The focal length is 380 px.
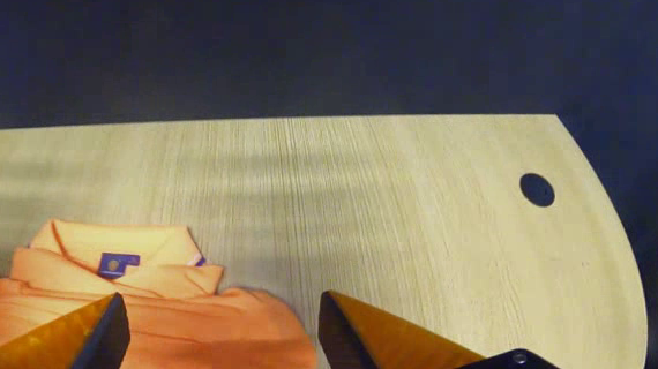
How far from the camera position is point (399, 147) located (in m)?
0.46

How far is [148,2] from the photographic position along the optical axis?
0.27 metres

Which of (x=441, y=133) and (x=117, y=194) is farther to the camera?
(x=441, y=133)

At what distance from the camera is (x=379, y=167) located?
0.43m

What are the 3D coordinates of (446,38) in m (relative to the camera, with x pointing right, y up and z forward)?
(0.144, 0.177, 0.378)

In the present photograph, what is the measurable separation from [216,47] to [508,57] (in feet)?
1.19

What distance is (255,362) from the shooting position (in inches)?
10.69

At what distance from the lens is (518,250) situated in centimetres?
37.9

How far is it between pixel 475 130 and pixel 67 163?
55.2 cm

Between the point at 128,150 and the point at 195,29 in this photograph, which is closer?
the point at 195,29

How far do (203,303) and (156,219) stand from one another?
0.396ft

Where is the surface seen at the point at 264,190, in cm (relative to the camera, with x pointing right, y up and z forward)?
(-6.8, -0.8, 39.1)

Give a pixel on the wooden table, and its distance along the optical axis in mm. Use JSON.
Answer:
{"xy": [397, 210], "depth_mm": 395}

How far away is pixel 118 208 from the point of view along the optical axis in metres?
0.35

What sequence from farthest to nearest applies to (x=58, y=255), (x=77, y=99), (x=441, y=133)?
(x=441, y=133) → (x=77, y=99) → (x=58, y=255)

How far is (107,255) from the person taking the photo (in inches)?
11.90

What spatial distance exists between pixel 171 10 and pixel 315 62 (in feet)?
0.55

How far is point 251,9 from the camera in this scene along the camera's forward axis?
1.005ft
